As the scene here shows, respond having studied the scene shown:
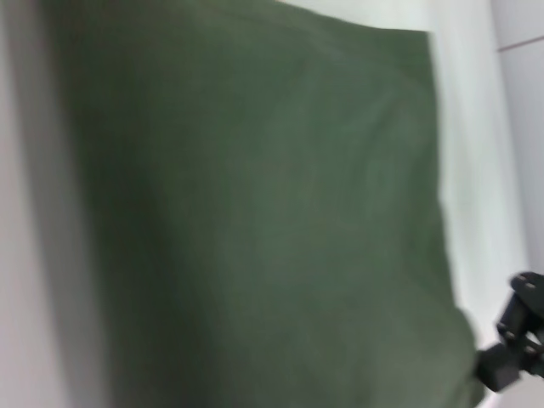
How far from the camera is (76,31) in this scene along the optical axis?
0.455 ft

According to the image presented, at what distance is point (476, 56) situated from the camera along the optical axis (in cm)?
62.3

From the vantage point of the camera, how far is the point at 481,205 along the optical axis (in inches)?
21.50

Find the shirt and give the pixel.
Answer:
(256, 213)

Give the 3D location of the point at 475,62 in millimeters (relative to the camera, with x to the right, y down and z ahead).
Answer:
(245, -171, 614)

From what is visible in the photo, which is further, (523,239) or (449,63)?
(523,239)

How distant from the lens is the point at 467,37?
59.1cm

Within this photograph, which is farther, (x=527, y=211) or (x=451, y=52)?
(x=527, y=211)

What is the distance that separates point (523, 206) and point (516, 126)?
11.9 cm

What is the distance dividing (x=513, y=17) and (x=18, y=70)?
0.776 m

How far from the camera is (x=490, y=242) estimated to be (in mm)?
557

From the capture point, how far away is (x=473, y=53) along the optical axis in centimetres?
61.0

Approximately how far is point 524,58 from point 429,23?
35.7 centimetres

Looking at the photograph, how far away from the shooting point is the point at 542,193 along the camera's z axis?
2.487 ft

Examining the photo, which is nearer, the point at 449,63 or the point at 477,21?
the point at 449,63

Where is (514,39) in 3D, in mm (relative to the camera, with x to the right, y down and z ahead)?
(355, -241, 748)

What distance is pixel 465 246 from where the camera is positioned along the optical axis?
47.5 cm

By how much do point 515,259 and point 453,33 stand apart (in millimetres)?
297
